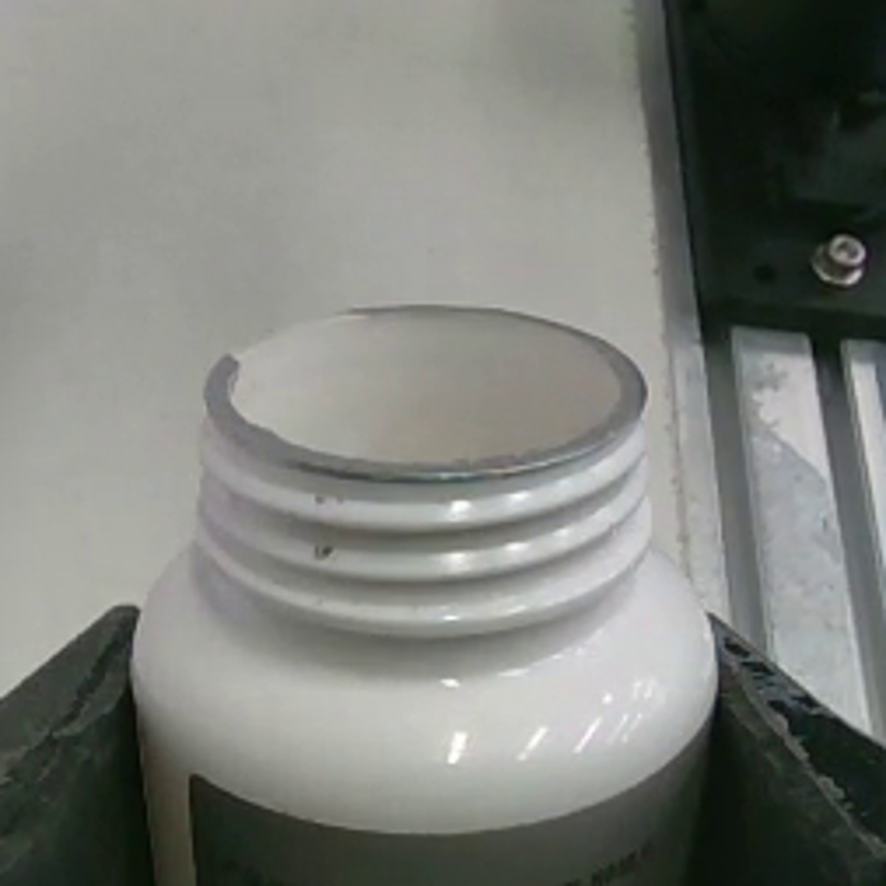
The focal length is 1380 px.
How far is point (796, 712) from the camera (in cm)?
11.1
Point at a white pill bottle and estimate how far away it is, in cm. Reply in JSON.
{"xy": [421, 667], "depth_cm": 10.2}
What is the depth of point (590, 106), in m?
0.380
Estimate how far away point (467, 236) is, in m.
0.349
